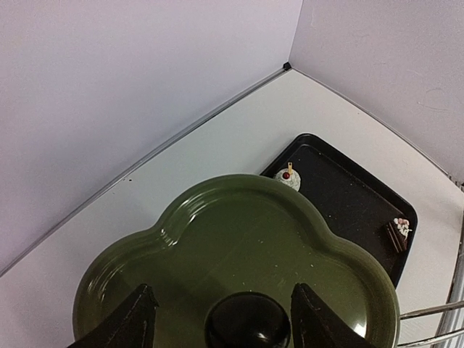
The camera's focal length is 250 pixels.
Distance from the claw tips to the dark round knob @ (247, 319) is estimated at 2.9 cm.
